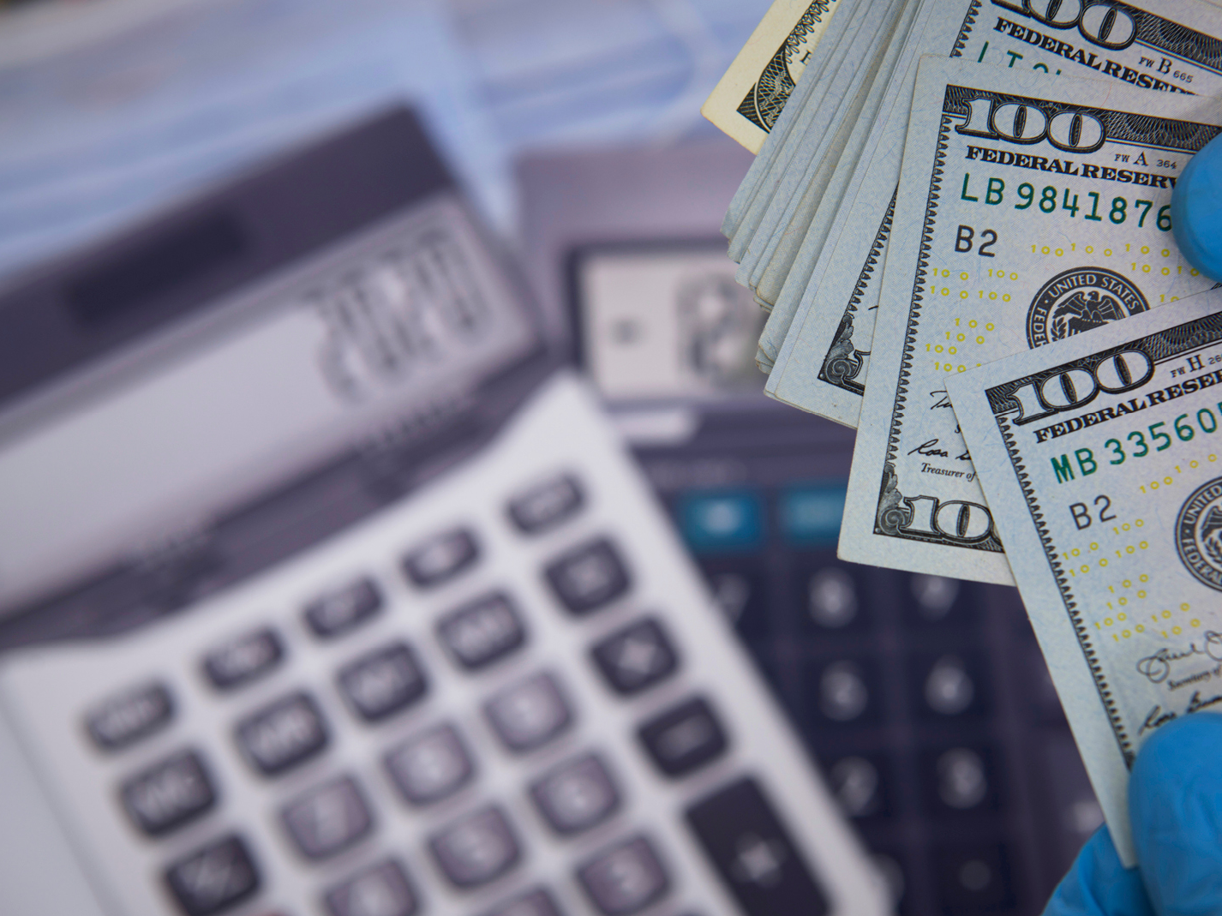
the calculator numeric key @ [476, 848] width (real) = 0.5 inches.
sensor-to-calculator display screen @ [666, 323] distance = 7.2 inches.
